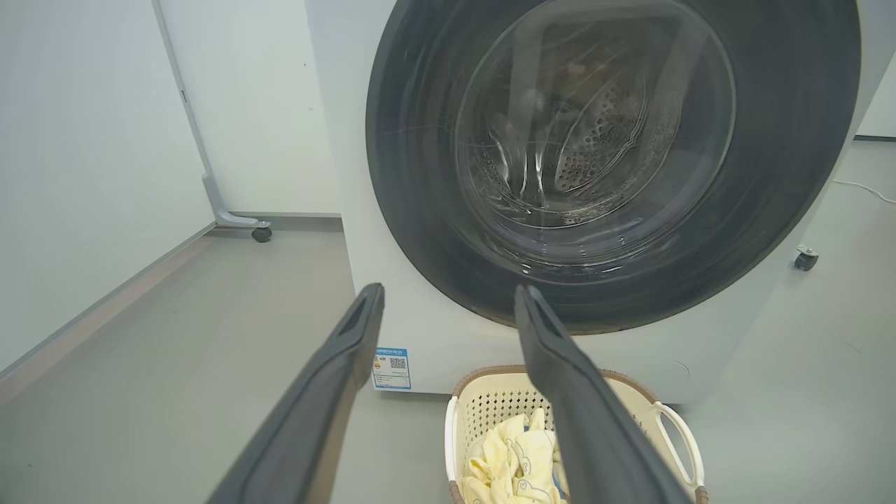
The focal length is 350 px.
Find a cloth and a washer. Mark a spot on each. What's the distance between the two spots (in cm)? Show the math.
Cloth: pixel (514, 463), depth: about 44.2 cm
Washer: pixel (589, 144), depth: about 41.7 cm
Difference in the image plane: about 41.3 cm
Depth difference = 44.2 - 41.7 = 2.5 cm
Straight-line distance = sqrt(difference in the image plane^2 + depth difference^2) = sqrt(41.3^2 + 2.5^2) = 41.4 cm
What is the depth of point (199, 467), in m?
0.522
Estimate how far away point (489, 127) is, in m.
0.395
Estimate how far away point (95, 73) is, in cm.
71.8
